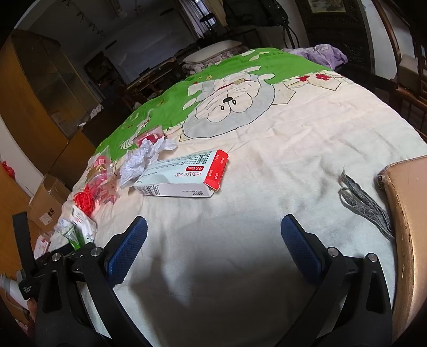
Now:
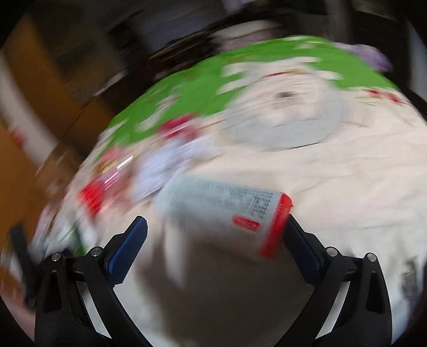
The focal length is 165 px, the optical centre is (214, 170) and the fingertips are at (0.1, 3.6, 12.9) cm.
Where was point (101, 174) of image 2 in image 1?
[94, 176]
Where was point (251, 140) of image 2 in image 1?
[202, 133]
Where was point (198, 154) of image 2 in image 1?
[165, 147]
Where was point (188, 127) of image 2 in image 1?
[158, 131]
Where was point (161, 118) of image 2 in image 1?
[139, 133]
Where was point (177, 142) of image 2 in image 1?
[149, 142]
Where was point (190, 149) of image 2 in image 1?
[159, 144]
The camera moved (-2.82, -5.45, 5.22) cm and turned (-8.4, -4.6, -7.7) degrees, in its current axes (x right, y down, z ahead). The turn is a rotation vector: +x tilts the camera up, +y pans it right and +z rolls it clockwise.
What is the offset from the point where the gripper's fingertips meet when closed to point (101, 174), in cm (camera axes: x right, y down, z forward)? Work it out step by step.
Match in image 1: (94, 176)
Lens distortion: too large to triangulate
Depth by eye: about 17.3 cm
Right of the camera: about -14.3 cm
Down from the camera: about 0.4 cm
From the fingertips = (right, down, depth) - fingertips = (-14.3, 0.4, 17.3) - (0.1, 3.6, 12.9) = (-14.4, -3.2, 4.4) cm
Between the fingers? no
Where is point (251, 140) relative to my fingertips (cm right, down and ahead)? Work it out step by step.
Match in image 1: (202, 133)
Lens distortion: small
Corrected for the turn = (202, 133) rotated by (8.4, 4.6, 7.7) degrees = (222, 106)
Shift in y = 106 - 140 = -34 px
Pixels from centre = 106 - 170 = -64 px
Depth = (focal length * move down - pixels from centre * move ahead) / shift = (165 * (-5.45) - (-64) * 5.22) / (-34) = (-899.25 - (-334.08)) / (-34) = -565.17 / (-34) = 16.6 cm
Right of the camera: about 3.9 cm
Down from the camera: about -3.2 cm
From the fingertips = (right, down, depth) - fingertips = (3.9, -3.2, 16.6) - (0.1, 3.6, 12.9) = (3.8, -6.8, 3.7) cm
Between the fingers? no
